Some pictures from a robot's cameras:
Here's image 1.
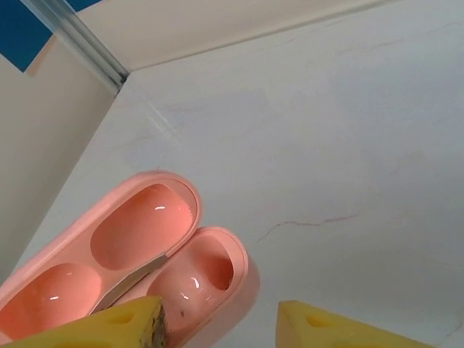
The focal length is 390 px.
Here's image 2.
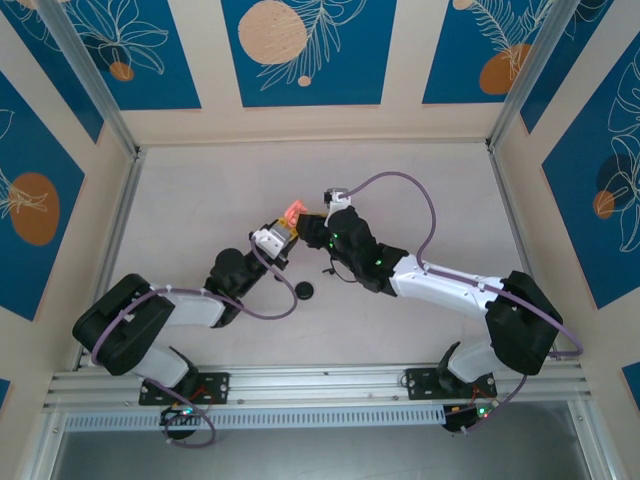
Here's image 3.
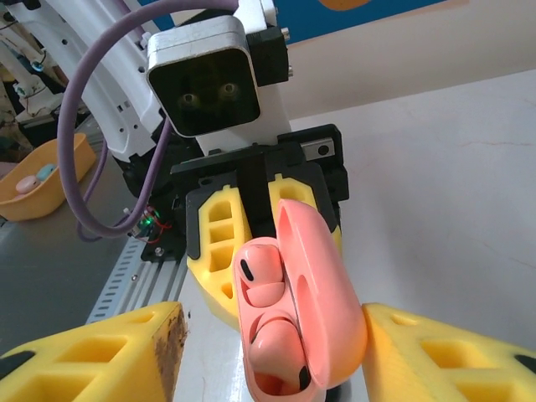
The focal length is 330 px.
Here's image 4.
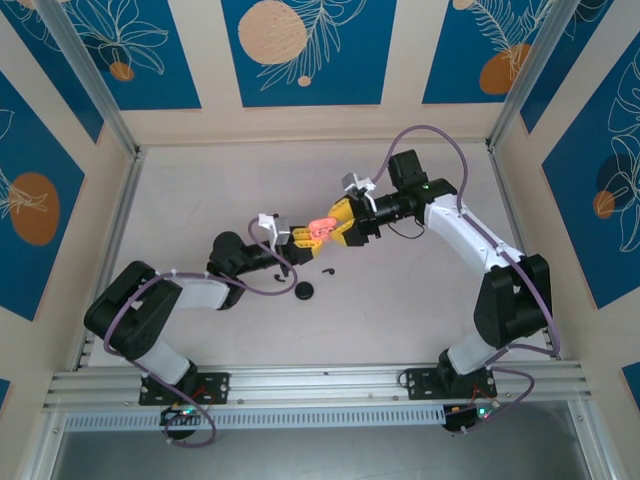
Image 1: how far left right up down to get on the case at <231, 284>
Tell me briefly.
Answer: Roughly 0.3 cm right and 0.7 cm up.
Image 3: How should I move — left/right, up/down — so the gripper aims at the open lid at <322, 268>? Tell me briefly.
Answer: 1.4 cm right and 1.7 cm up.
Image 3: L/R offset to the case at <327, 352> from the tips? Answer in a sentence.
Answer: I'd say 1.3 cm right.
